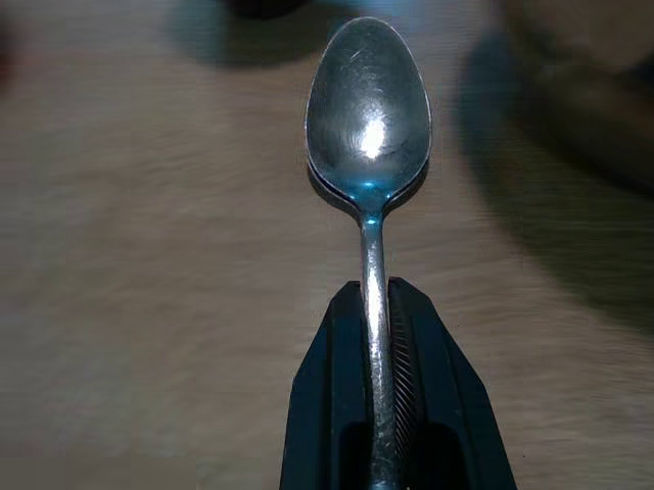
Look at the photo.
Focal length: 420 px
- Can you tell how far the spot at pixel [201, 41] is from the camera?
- About 18.1cm
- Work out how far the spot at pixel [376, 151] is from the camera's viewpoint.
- About 12.0cm
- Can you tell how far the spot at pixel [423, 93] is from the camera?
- About 12.6cm
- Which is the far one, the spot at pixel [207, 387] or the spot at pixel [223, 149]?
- The spot at pixel [223, 149]
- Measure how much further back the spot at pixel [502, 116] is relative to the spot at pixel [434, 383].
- About 7.3cm
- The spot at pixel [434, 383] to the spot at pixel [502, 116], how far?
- About 10.8cm
